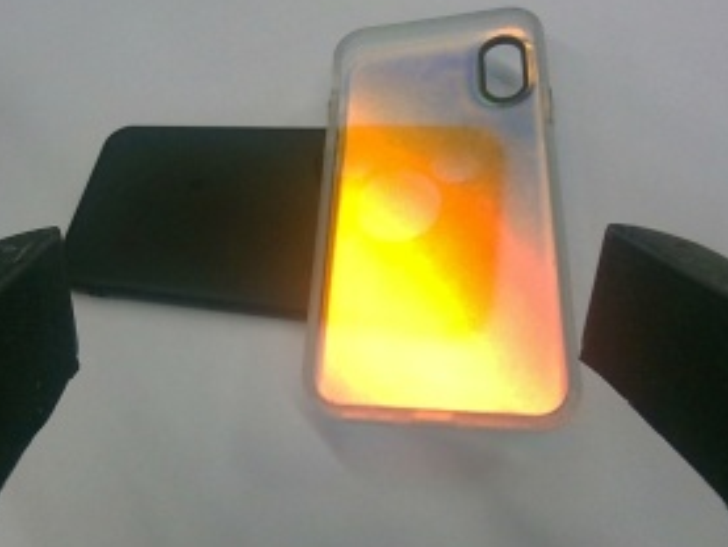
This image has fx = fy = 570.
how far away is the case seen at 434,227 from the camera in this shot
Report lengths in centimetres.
Roughly 19.2 centimeters

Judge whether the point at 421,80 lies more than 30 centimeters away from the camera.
No

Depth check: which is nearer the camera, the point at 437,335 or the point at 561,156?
The point at 437,335

